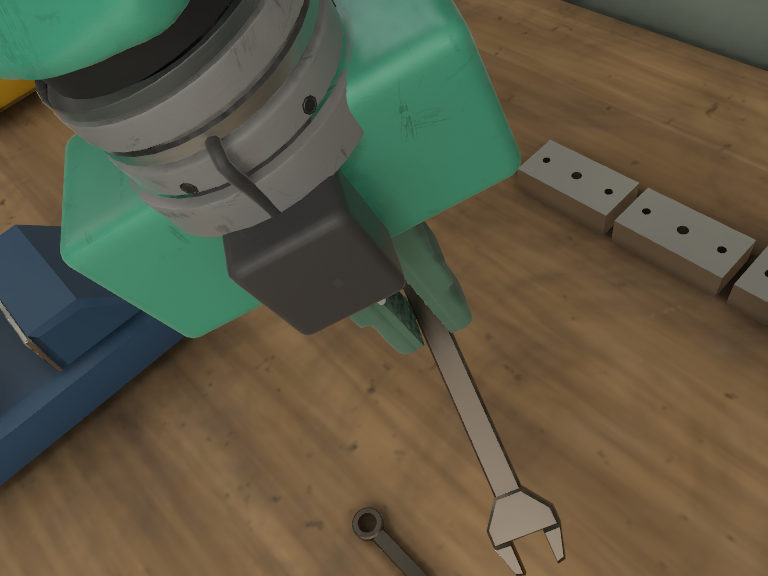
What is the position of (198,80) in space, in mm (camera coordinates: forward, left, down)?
(121, 34, -38)

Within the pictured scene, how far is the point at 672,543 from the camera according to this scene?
1.165 feet

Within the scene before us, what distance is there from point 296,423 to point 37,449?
0.18 m

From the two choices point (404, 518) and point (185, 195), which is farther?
point (404, 518)

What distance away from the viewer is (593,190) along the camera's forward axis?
0.48 m

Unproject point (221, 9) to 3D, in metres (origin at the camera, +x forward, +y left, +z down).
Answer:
(0.121, 0.030, -0.051)

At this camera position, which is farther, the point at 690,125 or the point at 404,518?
the point at 690,125

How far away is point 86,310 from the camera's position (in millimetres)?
421

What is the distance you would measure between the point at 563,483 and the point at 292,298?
0.28 metres

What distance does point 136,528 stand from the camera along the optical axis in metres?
0.41

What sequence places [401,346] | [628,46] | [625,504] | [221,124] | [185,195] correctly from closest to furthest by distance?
1. [221,124]
2. [185,195]
3. [401,346]
4. [625,504]
5. [628,46]

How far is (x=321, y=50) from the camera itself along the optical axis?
0.14 metres

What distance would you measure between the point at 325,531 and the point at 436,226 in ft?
0.80

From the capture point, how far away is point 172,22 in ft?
0.36

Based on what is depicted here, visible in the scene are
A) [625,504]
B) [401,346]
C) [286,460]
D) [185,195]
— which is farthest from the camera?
[286,460]

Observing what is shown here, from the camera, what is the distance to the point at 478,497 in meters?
0.39

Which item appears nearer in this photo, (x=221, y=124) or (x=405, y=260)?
(x=221, y=124)

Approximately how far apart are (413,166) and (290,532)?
0.984 ft

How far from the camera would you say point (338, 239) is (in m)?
0.14

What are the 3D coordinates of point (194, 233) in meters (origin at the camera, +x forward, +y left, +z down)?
(0.158, 0.046, -0.013)

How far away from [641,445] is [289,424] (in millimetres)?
221

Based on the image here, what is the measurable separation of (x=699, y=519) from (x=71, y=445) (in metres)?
0.40

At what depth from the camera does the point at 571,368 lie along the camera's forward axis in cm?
42.6
